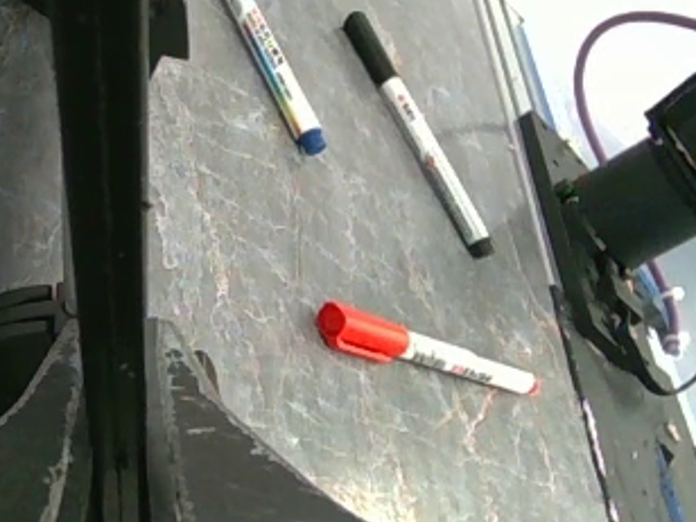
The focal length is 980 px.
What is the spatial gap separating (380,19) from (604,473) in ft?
0.896

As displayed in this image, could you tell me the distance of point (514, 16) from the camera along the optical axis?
86.4 centimetres

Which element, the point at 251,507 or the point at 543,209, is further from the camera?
the point at 543,209

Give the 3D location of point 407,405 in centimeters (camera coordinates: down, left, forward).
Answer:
(5.0, -1.9, 35.8)

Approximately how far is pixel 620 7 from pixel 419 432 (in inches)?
24.99

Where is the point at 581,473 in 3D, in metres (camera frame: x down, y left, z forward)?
(0.090, -0.096, 0.453)

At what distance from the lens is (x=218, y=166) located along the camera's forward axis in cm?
33.9

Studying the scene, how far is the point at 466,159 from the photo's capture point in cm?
55.9

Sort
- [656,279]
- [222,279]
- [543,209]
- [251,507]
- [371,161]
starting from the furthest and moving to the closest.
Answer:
[656,279] → [543,209] → [371,161] → [222,279] → [251,507]

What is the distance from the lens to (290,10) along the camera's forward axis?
1.547 feet

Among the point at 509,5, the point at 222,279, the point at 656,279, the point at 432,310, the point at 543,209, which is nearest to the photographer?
the point at 222,279

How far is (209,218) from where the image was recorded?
1.043 feet

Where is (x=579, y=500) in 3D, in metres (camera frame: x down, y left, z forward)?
(0.098, -0.091, 0.434)

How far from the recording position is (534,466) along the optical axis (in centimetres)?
41.7

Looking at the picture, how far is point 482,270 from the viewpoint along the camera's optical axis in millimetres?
488

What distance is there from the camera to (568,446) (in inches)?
18.00

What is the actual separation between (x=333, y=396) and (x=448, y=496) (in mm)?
58

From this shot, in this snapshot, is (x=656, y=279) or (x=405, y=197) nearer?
(x=405, y=197)

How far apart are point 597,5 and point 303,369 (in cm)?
66.1

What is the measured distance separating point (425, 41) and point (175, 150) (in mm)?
333

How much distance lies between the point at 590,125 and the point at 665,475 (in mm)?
354

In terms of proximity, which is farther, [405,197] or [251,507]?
[405,197]

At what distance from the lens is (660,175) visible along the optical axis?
59.2cm
